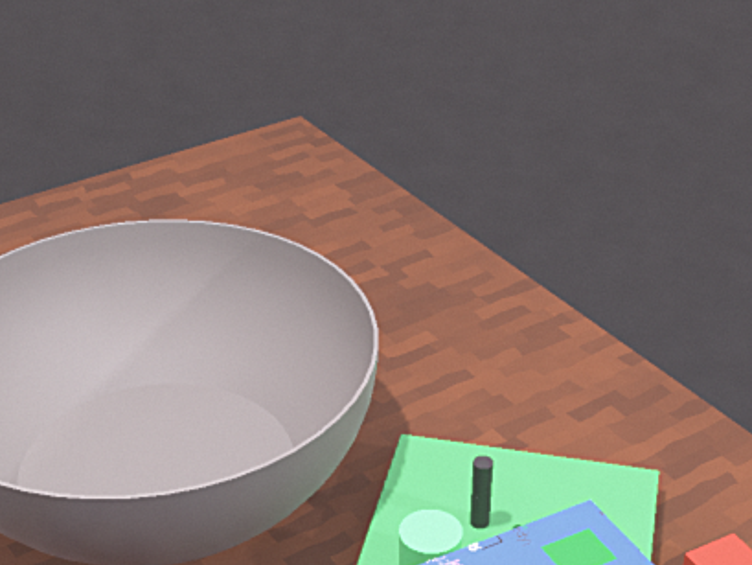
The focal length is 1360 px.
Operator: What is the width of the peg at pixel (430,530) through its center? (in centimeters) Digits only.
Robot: 2.5
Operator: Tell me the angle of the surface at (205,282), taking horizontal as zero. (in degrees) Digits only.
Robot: 68
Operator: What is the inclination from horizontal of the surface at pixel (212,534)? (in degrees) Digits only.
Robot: 67
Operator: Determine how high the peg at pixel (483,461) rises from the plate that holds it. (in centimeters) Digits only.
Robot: 3.3
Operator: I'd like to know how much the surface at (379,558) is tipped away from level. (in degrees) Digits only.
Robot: 0
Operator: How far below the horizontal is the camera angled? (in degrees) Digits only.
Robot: 33
